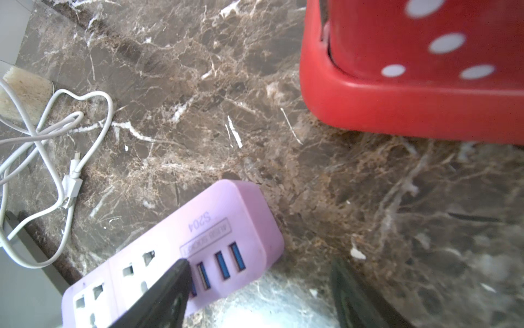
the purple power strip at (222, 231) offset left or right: 2.0 centimetres left.
